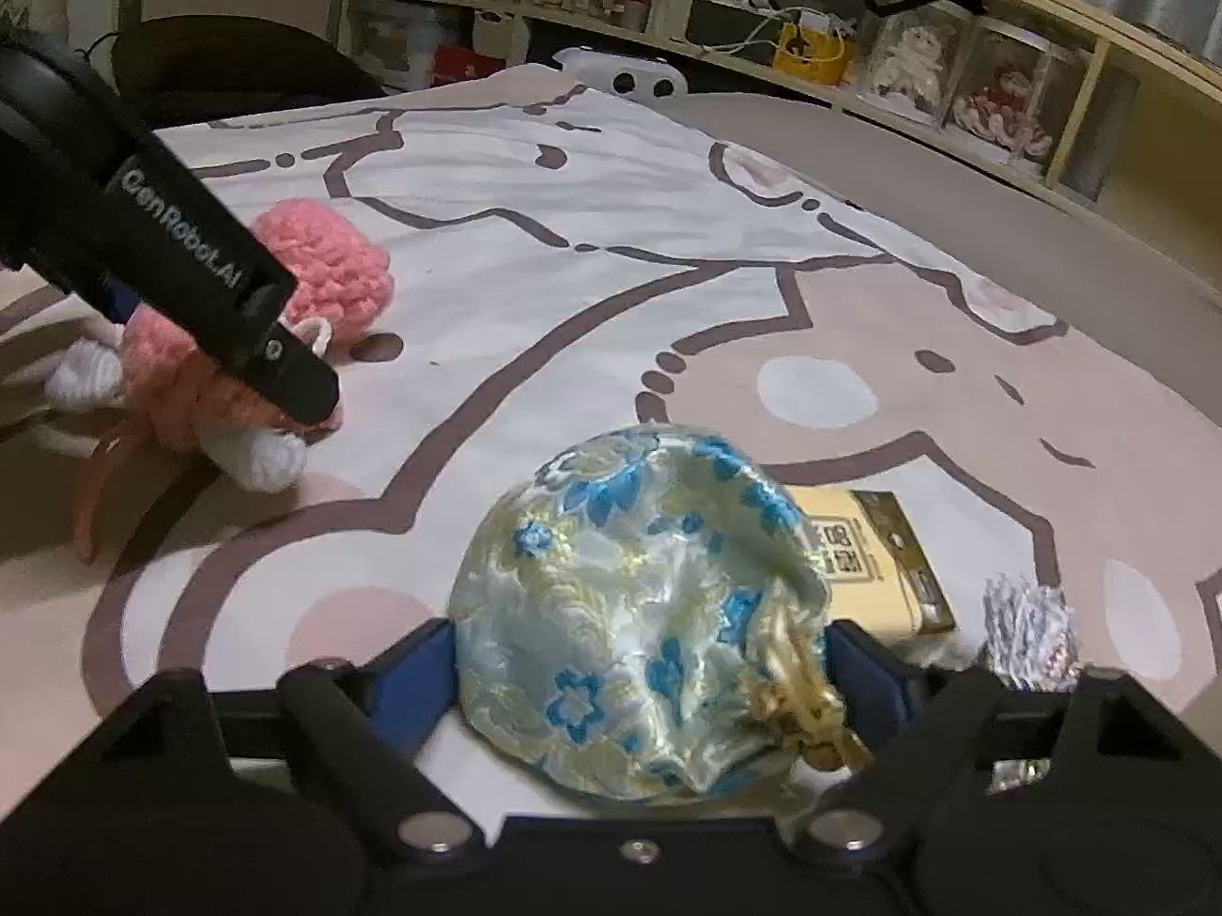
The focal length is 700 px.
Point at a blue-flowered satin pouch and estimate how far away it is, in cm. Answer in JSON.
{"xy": [632, 614], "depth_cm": 12.6}
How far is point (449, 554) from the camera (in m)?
0.18
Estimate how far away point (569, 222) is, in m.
0.36
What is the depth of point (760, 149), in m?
0.62
